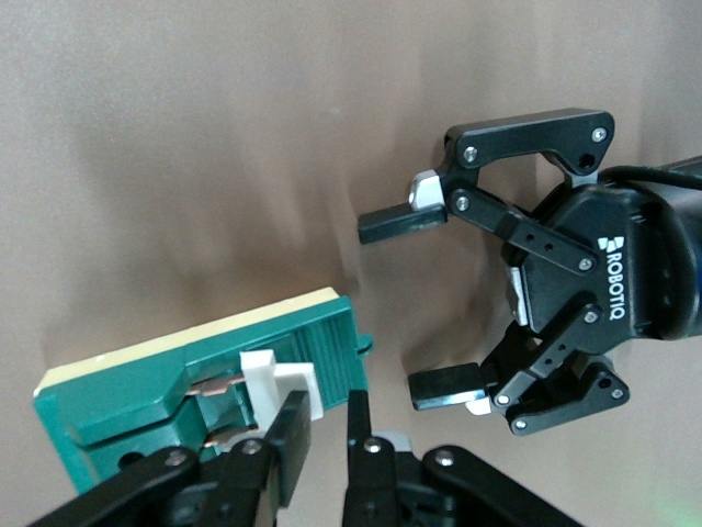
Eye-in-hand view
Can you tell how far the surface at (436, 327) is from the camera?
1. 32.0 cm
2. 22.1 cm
2. 22.1 cm
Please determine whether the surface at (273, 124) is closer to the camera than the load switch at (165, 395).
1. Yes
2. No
2. No
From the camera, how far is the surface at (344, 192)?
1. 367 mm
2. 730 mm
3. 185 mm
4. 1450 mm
3. 185 mm
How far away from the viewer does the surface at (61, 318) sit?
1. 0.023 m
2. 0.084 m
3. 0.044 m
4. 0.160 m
4. 0.160 m
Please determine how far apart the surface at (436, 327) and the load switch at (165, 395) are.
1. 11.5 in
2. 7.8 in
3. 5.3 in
3. 5.3 in
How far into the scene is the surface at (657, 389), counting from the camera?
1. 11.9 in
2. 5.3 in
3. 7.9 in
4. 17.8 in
1. 11.9 in
